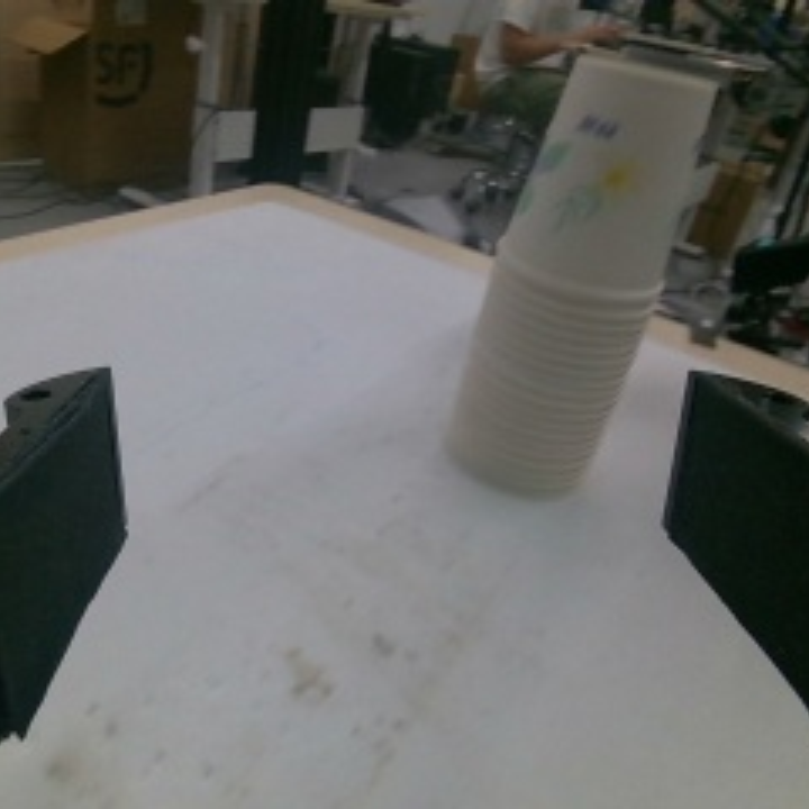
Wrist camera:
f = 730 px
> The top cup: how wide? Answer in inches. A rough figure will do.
2 in.
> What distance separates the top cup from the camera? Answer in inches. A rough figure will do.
11 in.
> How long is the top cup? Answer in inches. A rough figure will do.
3 in.
